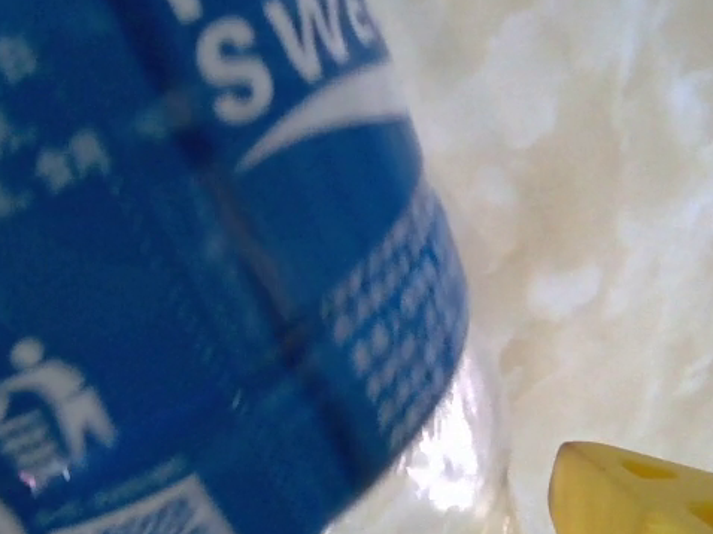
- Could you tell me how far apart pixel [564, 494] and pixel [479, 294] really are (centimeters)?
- ~5.4 cm
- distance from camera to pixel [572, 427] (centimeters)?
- ~17.8 cm
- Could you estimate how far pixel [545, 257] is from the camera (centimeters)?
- ~14.8 cm
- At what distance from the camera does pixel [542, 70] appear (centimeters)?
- ~12.8 cm
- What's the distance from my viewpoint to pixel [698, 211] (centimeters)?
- ~17.4 cm
